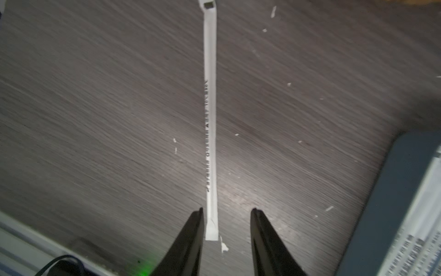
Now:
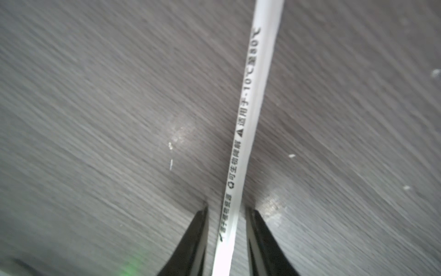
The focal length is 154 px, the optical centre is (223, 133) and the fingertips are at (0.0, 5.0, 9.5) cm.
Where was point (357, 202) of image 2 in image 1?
[278, 155]
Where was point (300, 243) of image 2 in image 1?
[255, 187]
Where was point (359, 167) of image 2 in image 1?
[272, 134]
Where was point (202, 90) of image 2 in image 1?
[187, 109]
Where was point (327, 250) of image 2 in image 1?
[272, 189]
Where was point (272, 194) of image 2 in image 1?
[233, 159]
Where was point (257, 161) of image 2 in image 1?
[220, 141]
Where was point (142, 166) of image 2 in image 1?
[160, 154]
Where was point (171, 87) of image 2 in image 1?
[173, 110]
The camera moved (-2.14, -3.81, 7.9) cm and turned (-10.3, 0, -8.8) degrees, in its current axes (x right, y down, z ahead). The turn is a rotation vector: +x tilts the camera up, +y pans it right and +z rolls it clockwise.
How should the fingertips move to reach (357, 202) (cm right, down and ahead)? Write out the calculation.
In image 1: (278, 155)
Lens distortion: small
Corrected for the turn = (278, 155) rotated by (10.3, 0, 8.8) degrees = (275, 135)
Shift in x = 275 - 357 = -82 px
Pixels from centre = 275 - 223 = 52 px
Depth = (focal length * move right - pixels from centre * move ahead) / shift = (154 * (-2.14) - 52 * 7.9) / (-82) = (-329.56 - 410.8) / (-82) = -740.36 / (-82) = 9.0 cm
Right of the camera ~ 7.9 cm
Down from the camera ~ 3.8 cm
From the fingertips = (right, down, depth) - fingertips = (7.9, 3.8, 9.0) - (0.0, 5.0, 9.5) = (7.9, -1.2, -0.5) cm
If I closed now, would that point be between the fingertips? no
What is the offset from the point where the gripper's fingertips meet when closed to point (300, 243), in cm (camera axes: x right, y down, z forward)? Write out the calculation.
In image 1: (255, 187)
Lens distortion: small
Corrected for the turn = (255, 187) rotated by (10.3, 0, 8.8) degrees = (247, 162)
Shift in y = 162 - 243 = -81 px
Pixels from centre = 162 - 133 = 29 px
Depth = (focal length * move down - pixels from centre * move ahead) / shift = (154 * (-3.81) - 29 * 7.9) / (-81) = (-586.74 - 229.1) / (-81) = -815.84 / (-81) = 10.1 cm
Right of the camera ~ 5.1 cm
Down from the camera ~ 6.7 cm
From the fingertips = (right, down, depth) - fingertips = (5.1, 6.7, 10.1) - (0.0, 5.0, 9.5) = (5.1, 1.7, 0.6) cm
If I closed now, would that point be between the fingertips? no
